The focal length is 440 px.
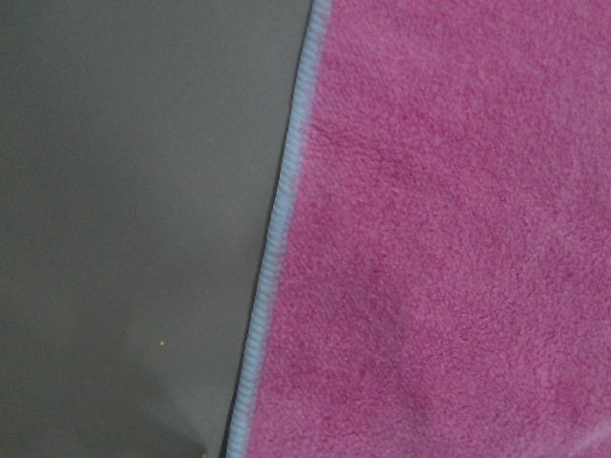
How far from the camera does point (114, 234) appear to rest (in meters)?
0.135

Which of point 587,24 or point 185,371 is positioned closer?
point 185,371

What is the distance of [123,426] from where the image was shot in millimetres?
138

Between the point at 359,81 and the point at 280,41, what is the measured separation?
3.0 cm

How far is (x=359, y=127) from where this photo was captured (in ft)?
0.506

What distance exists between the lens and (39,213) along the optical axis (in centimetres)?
12.9

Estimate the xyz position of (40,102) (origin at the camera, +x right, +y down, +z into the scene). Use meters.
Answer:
(-0.077, -0.037, 0.128)

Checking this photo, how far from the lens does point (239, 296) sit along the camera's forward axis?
0.484 ft

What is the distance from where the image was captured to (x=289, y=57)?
0.148 meters

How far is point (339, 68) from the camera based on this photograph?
6.00 inches

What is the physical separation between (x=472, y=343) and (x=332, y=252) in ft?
0.225

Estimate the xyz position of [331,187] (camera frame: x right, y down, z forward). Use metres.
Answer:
(0.009, -0.015, 0.153)

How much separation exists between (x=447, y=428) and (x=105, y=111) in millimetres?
164

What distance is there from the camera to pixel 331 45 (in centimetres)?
15.2

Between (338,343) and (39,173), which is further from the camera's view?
(338,343)

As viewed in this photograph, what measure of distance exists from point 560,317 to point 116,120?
0.184 meters

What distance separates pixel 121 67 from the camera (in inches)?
5.27

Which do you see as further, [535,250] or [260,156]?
[535,250]

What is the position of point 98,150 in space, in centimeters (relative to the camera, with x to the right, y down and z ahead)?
(-6.2, -2.4, 13.3)

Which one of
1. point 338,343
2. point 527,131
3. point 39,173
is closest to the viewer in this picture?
point 39,173

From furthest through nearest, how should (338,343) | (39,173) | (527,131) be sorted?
(527,131), (338,343), (39,173)

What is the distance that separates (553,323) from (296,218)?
11.9 centimetres

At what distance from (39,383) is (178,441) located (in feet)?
0.150
